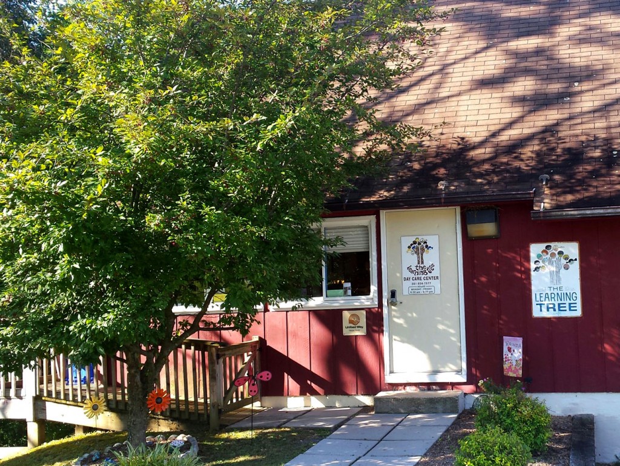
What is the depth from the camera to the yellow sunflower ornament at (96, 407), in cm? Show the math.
Edges: (83, 407), (106, 407)
Real span parallel to the image plane ≈ 25.3 cm
Span in pixels = 106 - 83 = 23 px
Focal length ≈ 660 px
Depth = focal length × real span / span in pixels = 660 × 25.3 / 23 = 726.0 cm
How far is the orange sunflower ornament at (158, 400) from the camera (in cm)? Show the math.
Edges: (158, 387), (158, 413)
Real span parallel to the image plane ≈ 27.6 cm
Span in pixels = 413 - 387 = 26 px
Depth = focal length × real span / span in pixels = 660 × 27.6 / 26 = 700.6 cm
